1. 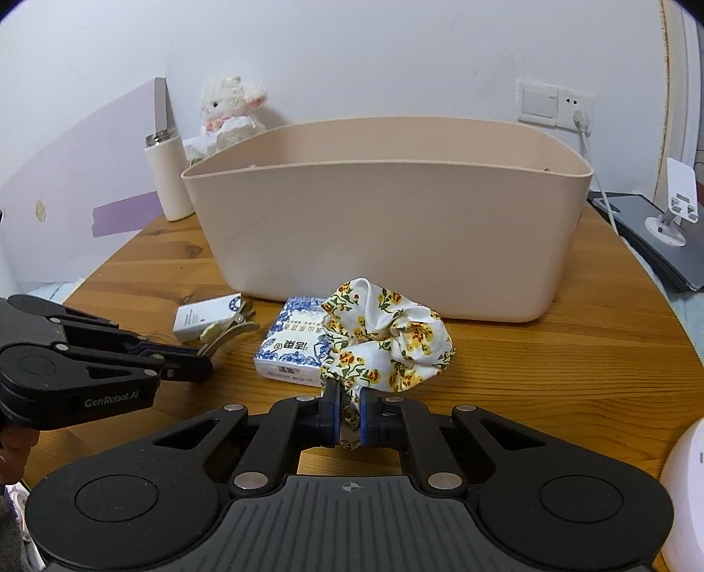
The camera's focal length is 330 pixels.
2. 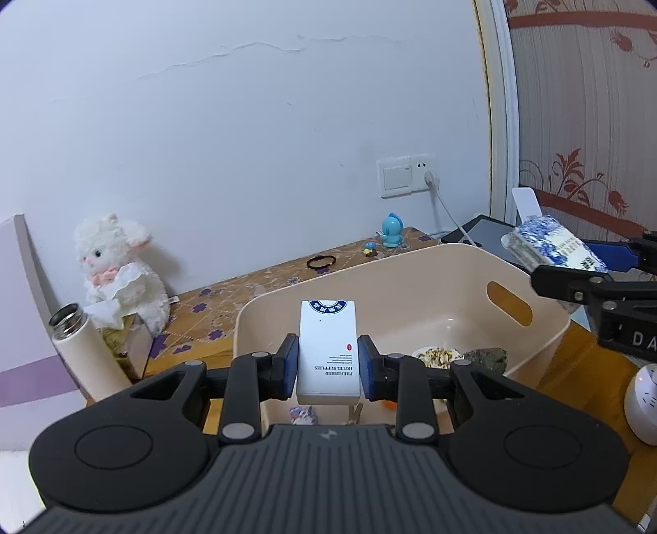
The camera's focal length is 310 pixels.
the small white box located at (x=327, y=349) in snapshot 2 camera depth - 0.147 meters
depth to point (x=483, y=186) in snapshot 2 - 0.800 meters
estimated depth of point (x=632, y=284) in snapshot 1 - 0.237 meters
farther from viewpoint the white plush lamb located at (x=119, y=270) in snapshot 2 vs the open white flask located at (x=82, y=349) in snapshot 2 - The white plush lamb
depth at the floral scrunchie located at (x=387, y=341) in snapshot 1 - 0.134 meters
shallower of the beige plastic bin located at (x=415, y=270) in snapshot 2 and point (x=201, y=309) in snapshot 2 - The beige plastic bin located at (x=415, y=270) in snapshot 2
